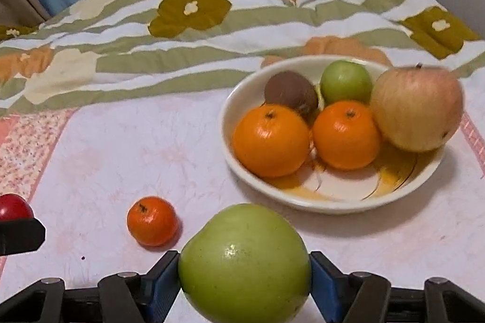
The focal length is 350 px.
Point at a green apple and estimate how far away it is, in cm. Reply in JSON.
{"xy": [245, 266], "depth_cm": 10.9}
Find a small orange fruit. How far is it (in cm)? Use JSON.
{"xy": [347, 141], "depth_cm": 25.7}
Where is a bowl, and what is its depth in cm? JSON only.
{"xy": [319, 188], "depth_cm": 27.3}
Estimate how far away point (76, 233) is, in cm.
28.2
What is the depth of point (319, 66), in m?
0.349
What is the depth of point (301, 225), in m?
0.259
